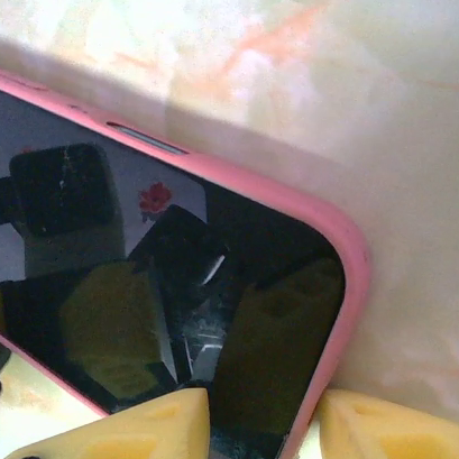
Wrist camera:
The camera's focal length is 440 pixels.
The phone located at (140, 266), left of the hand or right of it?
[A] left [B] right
A
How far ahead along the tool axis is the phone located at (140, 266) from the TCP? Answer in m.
0.016 m
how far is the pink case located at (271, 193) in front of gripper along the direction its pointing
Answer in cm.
0.7 cm
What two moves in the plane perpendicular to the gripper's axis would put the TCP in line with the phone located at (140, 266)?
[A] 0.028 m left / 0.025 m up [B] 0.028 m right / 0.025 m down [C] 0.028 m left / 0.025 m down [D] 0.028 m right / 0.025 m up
A
